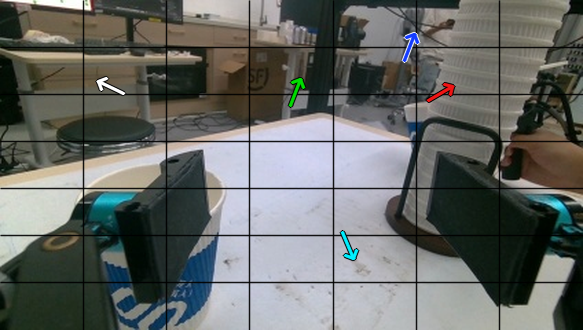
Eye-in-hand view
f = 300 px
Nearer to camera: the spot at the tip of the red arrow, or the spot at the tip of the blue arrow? the spot at the tip of the red arrow
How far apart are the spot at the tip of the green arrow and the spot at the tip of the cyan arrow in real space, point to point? 2.33 metres
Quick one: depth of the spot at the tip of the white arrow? 1.87 metres
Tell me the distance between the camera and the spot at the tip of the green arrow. 2.47 metres
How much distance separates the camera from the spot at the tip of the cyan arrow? 0.27 metres
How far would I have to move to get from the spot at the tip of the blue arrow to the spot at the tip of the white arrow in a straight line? 3.51 metres
